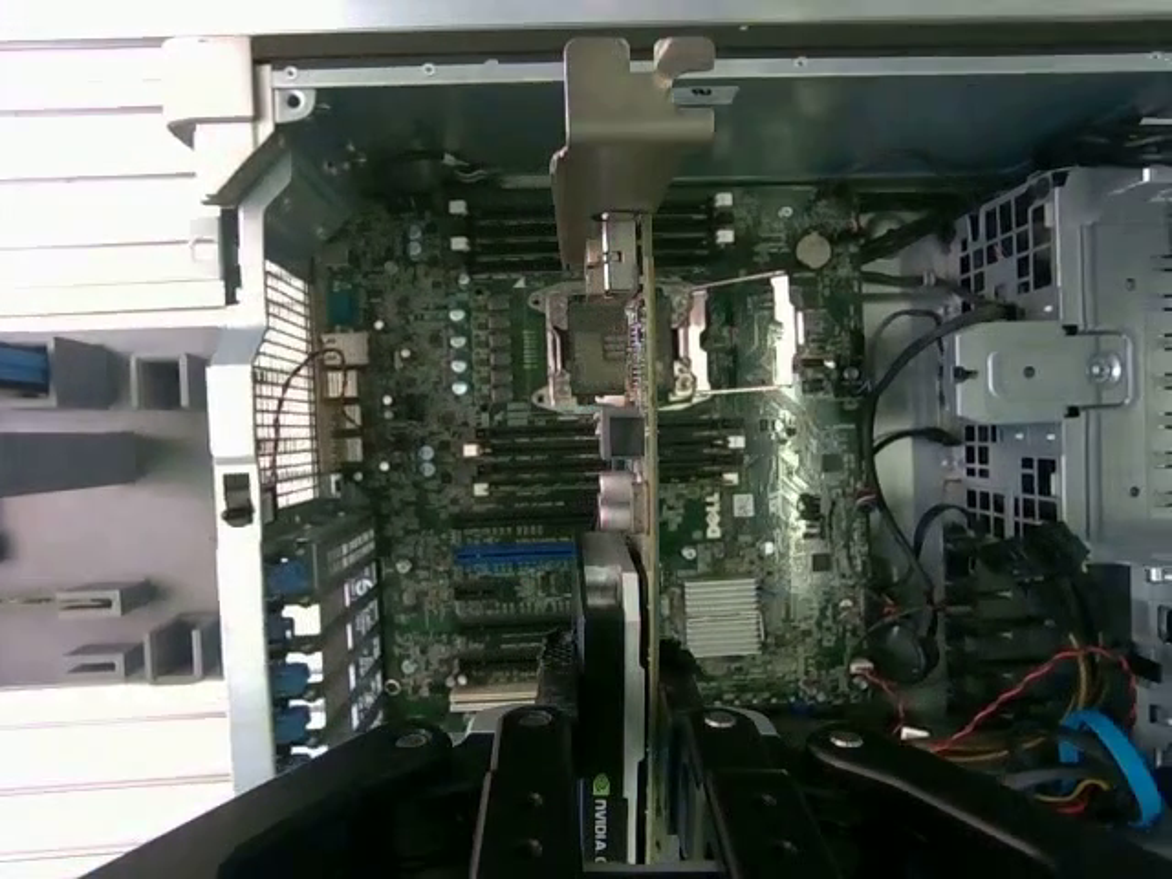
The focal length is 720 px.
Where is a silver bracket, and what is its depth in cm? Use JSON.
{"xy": [1022, 370], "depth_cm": 34.1}
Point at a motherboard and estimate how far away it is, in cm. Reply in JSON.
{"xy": [466, 438], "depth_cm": 41.2}
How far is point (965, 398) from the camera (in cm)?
34.1
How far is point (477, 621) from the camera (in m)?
0.42
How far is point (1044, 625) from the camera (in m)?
0.35
